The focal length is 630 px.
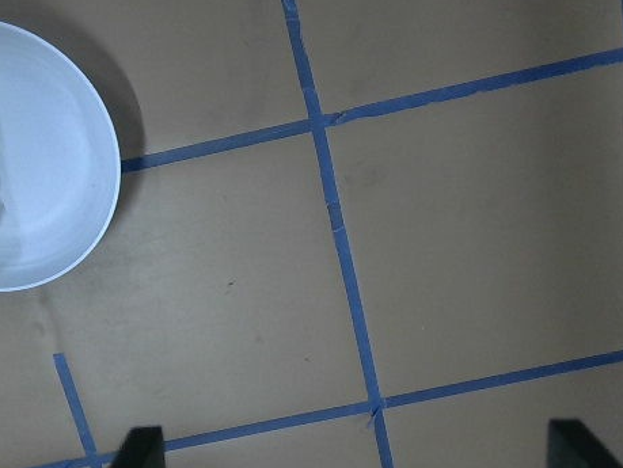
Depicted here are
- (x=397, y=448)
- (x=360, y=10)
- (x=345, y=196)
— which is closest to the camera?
(x=360, y=10)

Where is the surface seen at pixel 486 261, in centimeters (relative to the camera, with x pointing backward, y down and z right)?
(-50.1, 2.1, 13.8)

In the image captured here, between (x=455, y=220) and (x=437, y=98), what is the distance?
0.096 m

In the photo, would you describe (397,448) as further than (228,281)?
Yes

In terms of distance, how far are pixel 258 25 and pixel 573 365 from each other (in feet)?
1.216

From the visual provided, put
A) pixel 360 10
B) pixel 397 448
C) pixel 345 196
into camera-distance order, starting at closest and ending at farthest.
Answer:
pixel 360 10, pixel 345 196, pixel 397 448

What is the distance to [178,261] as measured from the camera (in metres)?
0.499

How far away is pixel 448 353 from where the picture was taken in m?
0.522

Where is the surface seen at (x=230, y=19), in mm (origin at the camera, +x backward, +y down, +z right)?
(-451, -155, -59)

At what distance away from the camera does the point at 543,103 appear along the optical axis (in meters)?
0.469

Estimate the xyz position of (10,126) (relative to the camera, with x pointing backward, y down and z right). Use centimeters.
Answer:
(-46.7, -8.0, -22.5)

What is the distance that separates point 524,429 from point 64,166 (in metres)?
0.431

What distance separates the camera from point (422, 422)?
53.9cm

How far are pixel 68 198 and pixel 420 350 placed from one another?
0.304 meters

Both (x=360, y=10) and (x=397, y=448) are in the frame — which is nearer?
(x=360, y=10)

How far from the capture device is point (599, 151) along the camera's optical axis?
47.9 cm

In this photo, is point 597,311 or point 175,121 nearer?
point 175,121

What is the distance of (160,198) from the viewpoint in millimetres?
486

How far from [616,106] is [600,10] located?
0.235 ft

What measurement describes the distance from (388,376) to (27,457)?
0.315m

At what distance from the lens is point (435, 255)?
0.500m

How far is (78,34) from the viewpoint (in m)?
0.453

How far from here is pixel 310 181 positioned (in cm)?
48.3
